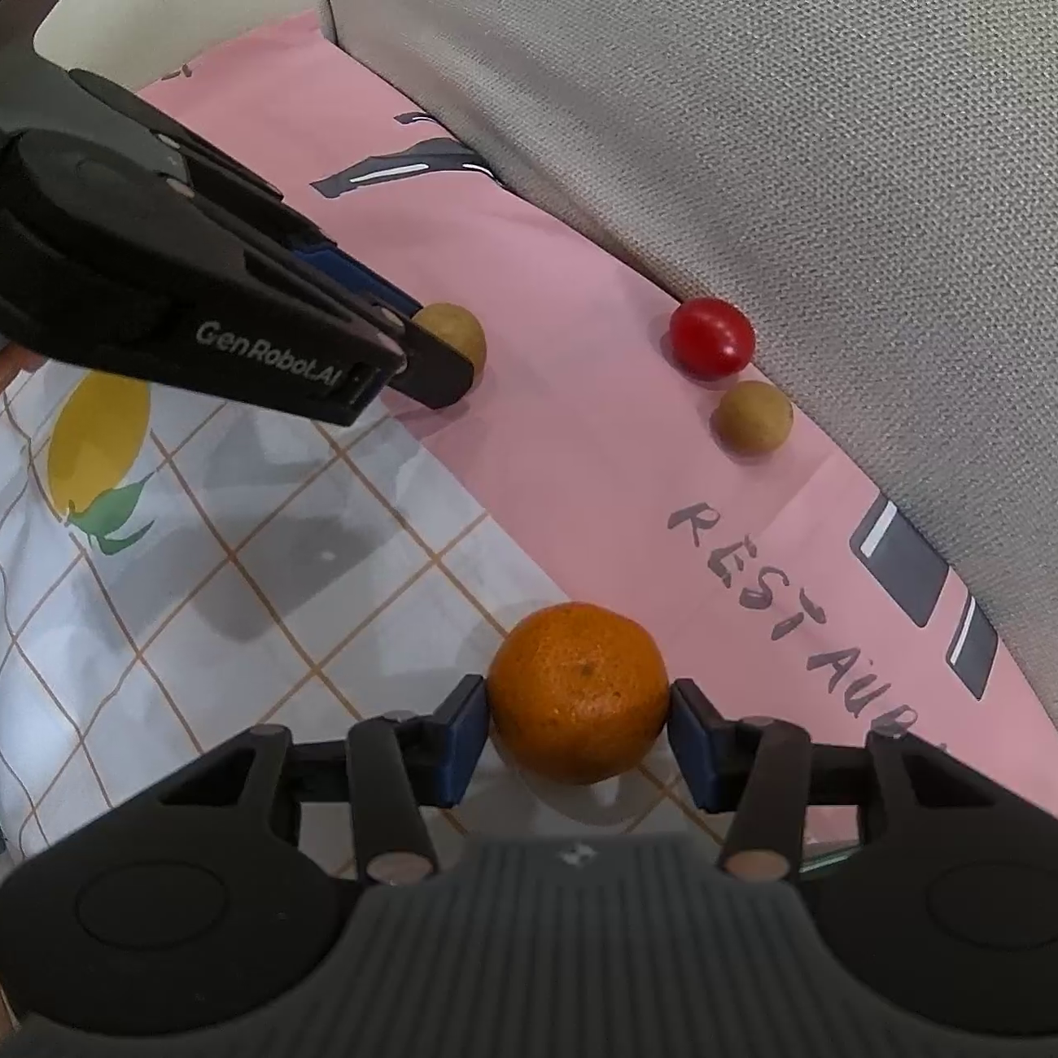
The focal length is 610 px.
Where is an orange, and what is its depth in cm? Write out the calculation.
Pixel: (578, 677)
Edge pixels: (554, 606), (603, 779)
Apparent size = sqrt((603 - 554)^2 + (779 - 606)^2) = 180 px
Real size: about 4.1 cm
Depth = focal length * real size / apparent size = 610 * 4.1 / 180 = 13.9 cm
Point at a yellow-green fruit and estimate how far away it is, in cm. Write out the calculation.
Pixel: (754, 417)
Edge pixels: (719, 402), (788, 436)
Apparent size = sqrt((788 - 719)^2 + (436 - 402)^2) = 77 px
Real size: about 2.6 cm
Depth = focal length * real size / apparent size = 610 * 2.6 / 77 = 20.6 cm
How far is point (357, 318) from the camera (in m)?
0.110
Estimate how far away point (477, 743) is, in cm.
12.0
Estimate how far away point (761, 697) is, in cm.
17.8
